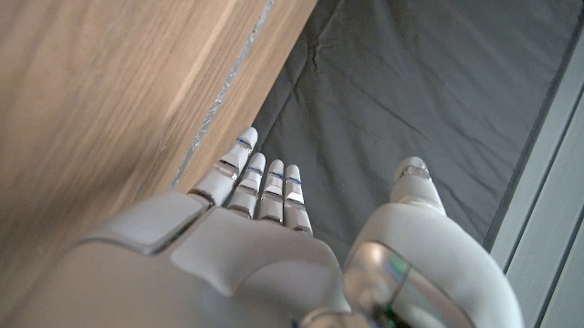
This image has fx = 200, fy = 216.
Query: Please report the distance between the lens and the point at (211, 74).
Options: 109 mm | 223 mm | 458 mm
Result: 223 mm
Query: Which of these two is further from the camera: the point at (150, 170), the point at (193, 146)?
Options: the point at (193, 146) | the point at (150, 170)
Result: the point at (193, 146)
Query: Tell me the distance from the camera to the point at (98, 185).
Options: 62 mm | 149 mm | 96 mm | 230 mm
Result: 149 mm
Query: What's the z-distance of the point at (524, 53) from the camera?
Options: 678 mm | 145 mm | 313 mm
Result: 678 mm
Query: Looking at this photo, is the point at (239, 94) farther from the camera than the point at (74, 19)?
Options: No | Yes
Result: Yes
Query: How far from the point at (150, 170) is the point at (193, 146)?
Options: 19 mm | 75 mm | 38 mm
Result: 75 mm
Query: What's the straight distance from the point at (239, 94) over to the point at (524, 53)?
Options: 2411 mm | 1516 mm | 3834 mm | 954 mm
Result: 954 mm
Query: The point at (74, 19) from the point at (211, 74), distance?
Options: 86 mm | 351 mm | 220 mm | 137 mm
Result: 137 mm
